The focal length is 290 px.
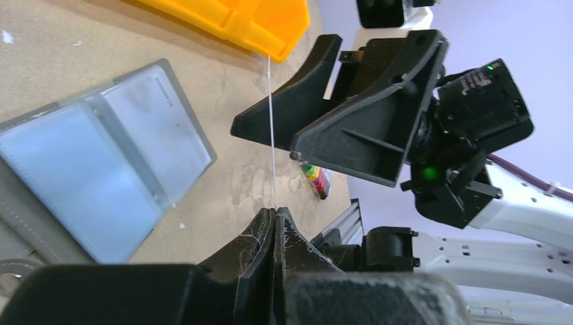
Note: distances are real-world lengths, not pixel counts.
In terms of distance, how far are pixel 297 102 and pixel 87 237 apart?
15.7 centimetres

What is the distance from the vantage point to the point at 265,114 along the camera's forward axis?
0.197 metres

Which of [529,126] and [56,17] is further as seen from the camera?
[529,126]

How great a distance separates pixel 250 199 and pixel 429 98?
0.739 ft

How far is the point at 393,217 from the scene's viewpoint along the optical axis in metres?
0.719

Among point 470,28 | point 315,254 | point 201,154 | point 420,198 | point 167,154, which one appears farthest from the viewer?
point 470,28

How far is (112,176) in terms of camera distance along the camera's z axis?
0.611ft

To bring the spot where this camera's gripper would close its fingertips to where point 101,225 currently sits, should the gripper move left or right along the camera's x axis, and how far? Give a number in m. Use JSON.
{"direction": "left", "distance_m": 0.106}

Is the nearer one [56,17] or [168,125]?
[56,17]

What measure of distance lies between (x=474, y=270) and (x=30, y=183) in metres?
0.445

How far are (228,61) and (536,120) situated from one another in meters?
0.596

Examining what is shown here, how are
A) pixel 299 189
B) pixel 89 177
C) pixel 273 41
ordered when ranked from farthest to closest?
pixel 299 189
pixel 273 41
pixel 89 177

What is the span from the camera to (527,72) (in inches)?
21.97

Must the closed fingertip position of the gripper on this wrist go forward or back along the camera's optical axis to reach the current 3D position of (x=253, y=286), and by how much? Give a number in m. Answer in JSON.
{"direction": "back", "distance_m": 0.093}

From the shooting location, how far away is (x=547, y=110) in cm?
55.1

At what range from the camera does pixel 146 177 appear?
21.1cm

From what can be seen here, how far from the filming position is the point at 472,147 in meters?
0.254

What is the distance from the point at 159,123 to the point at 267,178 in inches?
7.08

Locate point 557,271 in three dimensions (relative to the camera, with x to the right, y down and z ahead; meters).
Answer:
(0.313, 0.124, 0.337)

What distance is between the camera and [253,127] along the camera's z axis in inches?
7.62

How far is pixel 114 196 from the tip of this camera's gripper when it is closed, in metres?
0.111

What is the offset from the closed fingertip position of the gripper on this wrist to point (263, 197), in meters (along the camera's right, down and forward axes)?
(-0.027, 0.015, 0.220)

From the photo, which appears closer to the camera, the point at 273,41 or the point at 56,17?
the point at 56,17

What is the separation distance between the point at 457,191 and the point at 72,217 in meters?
0.302

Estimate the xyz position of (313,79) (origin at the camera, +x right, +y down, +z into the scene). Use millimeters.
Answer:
(17, -65, 219)

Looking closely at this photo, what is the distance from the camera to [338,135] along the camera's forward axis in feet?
0.527

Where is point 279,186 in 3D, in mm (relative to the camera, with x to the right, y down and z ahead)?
(-16, 30, 410)
